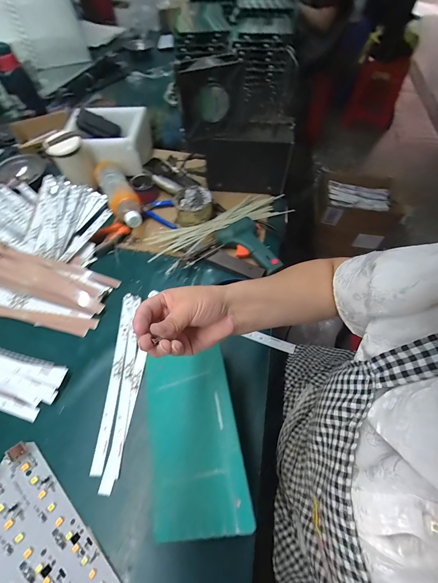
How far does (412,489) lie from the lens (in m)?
0.191

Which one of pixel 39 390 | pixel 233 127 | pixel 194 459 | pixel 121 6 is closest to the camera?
pixel 194 459

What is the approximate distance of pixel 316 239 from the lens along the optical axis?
139.6cm

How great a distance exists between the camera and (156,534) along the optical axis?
33.0 centimetres

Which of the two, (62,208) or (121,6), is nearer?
(62,208)

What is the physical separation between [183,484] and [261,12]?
106.7cm

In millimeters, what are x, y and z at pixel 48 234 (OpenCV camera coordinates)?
(-363, -121, 556)

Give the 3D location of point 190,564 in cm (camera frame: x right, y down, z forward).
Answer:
(-3.5, 33.6, 32.1)

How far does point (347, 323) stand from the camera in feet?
1.133

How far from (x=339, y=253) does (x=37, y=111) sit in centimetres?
143.0

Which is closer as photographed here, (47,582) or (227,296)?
(47,582)

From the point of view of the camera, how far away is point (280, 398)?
529 mm

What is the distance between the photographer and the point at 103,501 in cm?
35.4

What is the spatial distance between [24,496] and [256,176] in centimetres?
63.3

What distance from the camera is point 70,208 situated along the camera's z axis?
57.5 centimetres

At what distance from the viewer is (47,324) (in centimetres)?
49.2

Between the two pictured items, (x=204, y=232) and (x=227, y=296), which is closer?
(x=227, y=296)

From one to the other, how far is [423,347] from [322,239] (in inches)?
50.38

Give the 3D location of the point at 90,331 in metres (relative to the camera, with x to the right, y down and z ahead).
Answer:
(-0.240, 0.074, 0.487)

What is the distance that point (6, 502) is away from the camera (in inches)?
5.73

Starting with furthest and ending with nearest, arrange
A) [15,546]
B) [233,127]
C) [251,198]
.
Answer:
[251,198] → [233,127] → [15,546]

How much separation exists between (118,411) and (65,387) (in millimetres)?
103

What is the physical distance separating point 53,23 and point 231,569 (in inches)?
64.07
